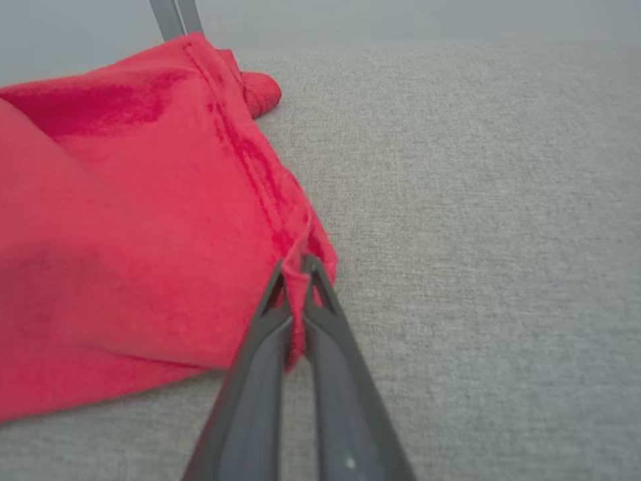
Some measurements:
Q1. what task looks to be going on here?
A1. handling or folding a cloth

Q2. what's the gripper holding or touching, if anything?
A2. it's pinching the corner of a red cloth.

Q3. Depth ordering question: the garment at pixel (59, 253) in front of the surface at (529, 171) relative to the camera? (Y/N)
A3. Y

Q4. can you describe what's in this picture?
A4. a dark gripper has hold of the edge of a bright red piece of fabric lying on a grey, textured surface.

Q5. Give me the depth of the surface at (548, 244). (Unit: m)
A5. About 0.150 meters

